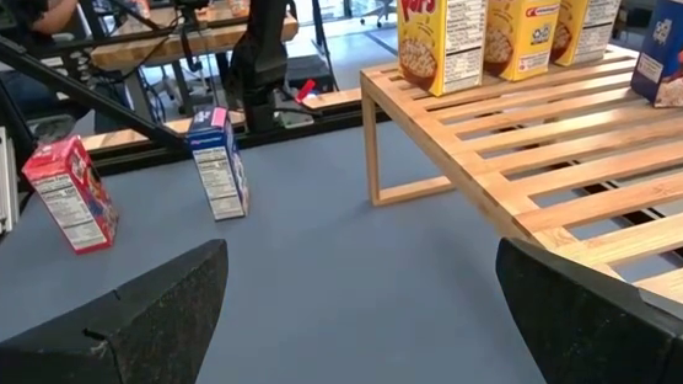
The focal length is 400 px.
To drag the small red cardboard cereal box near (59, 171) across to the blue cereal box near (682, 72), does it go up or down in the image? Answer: up
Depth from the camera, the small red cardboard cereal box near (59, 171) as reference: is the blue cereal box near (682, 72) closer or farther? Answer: closer
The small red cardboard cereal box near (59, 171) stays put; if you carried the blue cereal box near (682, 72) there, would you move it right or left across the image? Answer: left
